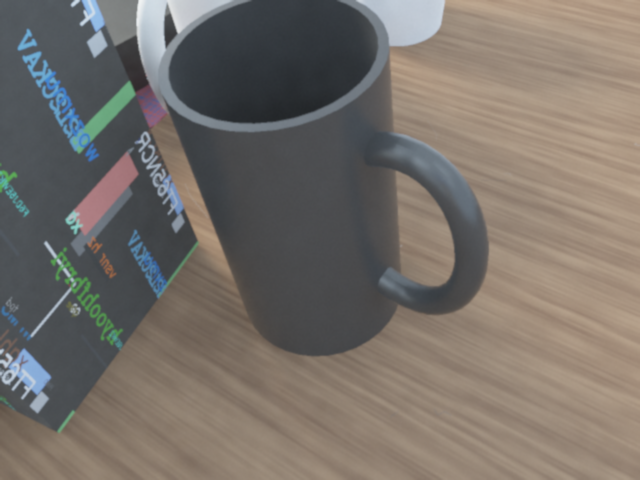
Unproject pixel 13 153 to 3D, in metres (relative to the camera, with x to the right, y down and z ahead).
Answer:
(-0.088, -0.025, 0.190)

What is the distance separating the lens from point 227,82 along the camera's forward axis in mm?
217

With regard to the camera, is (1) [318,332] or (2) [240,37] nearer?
(2) [240,37]

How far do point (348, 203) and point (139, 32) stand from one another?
0.123 metres

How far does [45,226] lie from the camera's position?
0.684 feet

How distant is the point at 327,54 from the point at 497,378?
0.419 ft

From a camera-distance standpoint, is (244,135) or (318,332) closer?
(244,135)

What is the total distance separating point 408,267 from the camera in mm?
271

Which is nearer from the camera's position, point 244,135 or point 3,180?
point 244,135

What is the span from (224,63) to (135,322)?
11.4 cm

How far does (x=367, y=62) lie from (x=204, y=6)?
105 millimetres

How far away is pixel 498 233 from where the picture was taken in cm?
27.6

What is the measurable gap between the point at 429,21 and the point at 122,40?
0.532ft

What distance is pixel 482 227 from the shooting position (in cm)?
18.0

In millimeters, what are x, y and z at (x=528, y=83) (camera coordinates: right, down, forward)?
(106, -79, 334)

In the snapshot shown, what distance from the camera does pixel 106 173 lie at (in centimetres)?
22.7

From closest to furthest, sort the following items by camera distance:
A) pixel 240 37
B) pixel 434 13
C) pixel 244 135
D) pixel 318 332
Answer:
pixel 244 135 → pixel 240 37 → pixel 318 332 → pixel 434 13

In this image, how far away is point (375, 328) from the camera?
9.80 inches

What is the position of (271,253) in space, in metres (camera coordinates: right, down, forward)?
(-0.015, 0.004, 0.202)

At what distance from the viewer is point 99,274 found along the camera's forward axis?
0.238 metres

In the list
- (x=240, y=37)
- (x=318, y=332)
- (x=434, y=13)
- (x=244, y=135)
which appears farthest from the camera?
(x=434, y=13)

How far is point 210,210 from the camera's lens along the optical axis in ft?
0.675

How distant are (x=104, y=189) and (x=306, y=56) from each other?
3.27 inches
